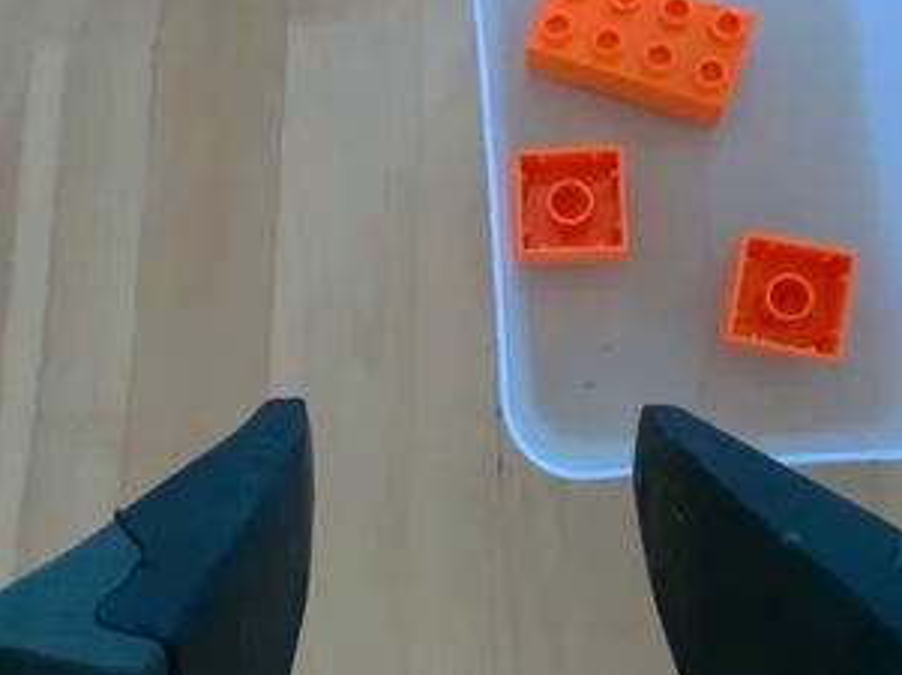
The direct distance between the four-stud red-orange block located at (570, 181) and the eight-stud orange block located at (630, 37) works out to 5.0 cm.
In this image, the depth of the four-stud red-orange block located at (570, 181) is roughly 29.6 cm.
The physical width of the four-stud red-orange block located at (570, 181) comes out to 3.2 cm.
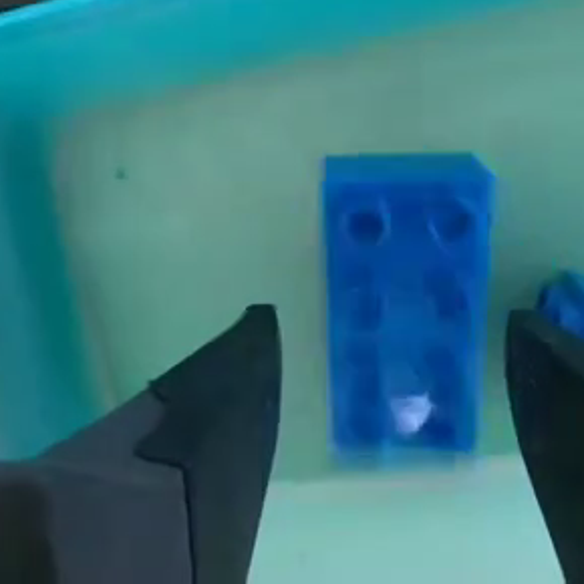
In this image, the depth of the blue block located at (403, 202) is roughly 13.4 cm.
The physical width of the blue block located at (403, 202) comes out to 3.2 cm.
